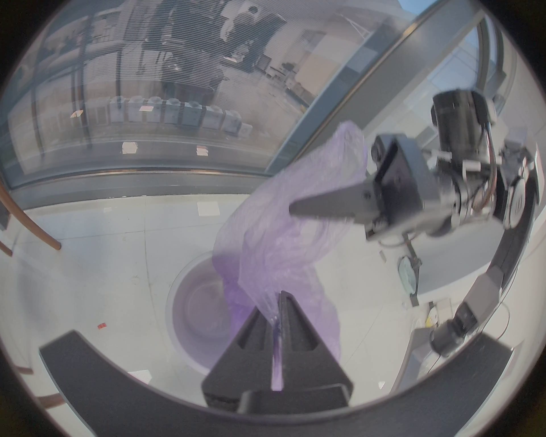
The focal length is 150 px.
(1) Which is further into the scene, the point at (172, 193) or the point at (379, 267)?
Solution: the point at (379, 267)
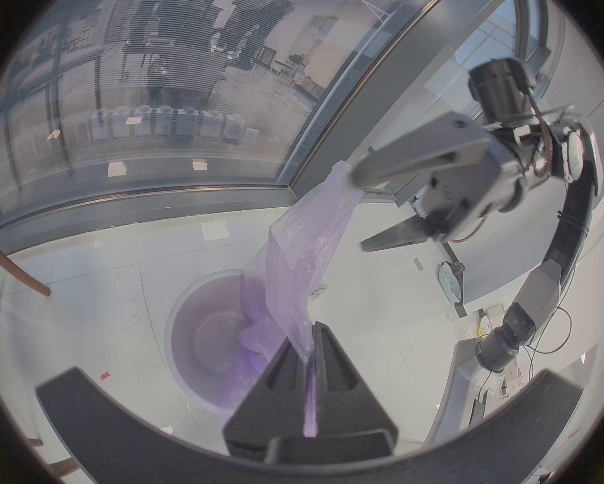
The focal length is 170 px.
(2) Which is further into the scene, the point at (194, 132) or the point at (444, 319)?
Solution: the point at (444, 319)
